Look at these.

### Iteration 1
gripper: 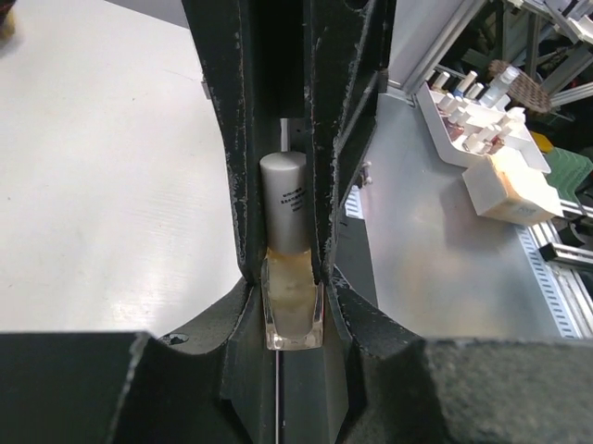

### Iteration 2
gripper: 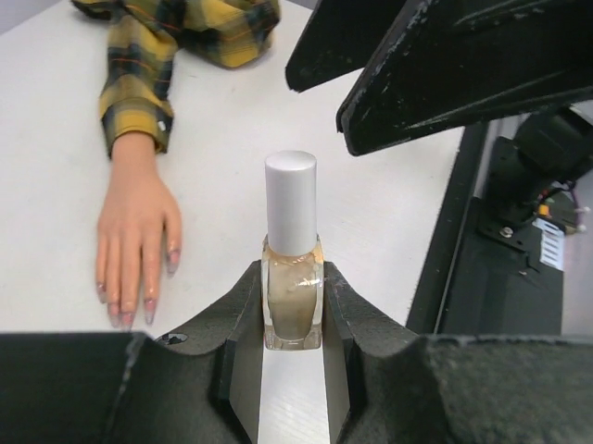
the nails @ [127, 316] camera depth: 35.2 cm
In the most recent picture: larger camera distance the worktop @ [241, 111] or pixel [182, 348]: the worktop @ [241, 111]
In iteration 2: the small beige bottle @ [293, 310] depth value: 11.8 cm
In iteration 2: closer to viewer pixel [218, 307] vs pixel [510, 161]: pixel [218, 307]
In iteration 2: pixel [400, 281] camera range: 42.0 cm
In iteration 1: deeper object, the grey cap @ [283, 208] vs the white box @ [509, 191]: the white box
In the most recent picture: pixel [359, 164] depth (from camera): 50.3 cm
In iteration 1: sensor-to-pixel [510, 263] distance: 62.0 cm
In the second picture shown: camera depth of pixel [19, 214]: 40.2 cm
